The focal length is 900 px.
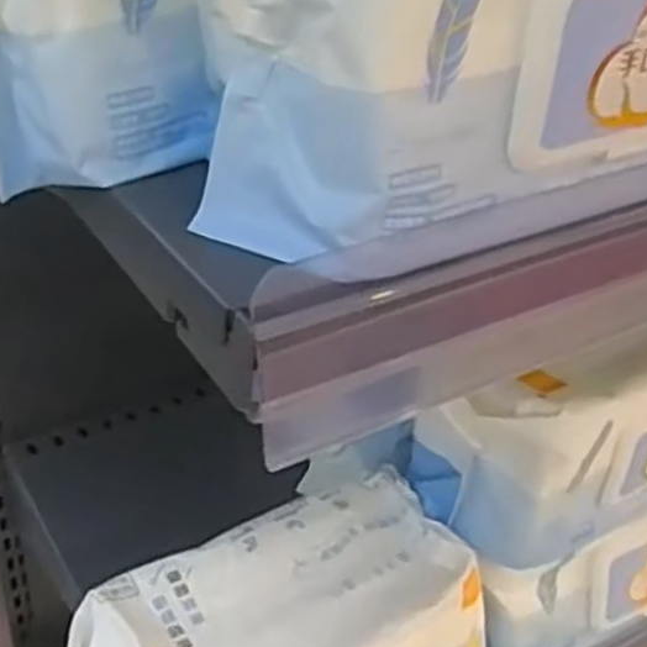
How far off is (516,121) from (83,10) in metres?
0.138

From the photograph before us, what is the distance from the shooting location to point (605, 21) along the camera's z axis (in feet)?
0.835

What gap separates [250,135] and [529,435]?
0.757 ft

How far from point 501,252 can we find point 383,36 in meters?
0.087

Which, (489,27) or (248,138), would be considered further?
(248,138)

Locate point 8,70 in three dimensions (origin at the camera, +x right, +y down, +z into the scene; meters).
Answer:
(-0.110, -0.088, 0.302)

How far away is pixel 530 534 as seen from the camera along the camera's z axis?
0.465m

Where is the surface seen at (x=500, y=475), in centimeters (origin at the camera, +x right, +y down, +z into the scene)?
(8.8, 7.7, 46.7)

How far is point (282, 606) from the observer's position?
1.458ft

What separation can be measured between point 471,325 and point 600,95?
0.077m

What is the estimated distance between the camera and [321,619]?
440 millimetres

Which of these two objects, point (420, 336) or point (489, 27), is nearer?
point (489, 27)

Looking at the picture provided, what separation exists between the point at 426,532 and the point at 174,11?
303mm

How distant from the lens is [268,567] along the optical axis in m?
0.462

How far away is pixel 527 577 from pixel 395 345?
0.879 feet

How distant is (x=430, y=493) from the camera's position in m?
0.505

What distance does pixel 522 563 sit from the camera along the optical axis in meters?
0.478

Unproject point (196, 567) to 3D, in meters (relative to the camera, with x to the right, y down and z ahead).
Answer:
(-0.066, 0.125, 0.454)

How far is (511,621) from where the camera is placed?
1.633ft

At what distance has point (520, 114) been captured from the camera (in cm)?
26.0
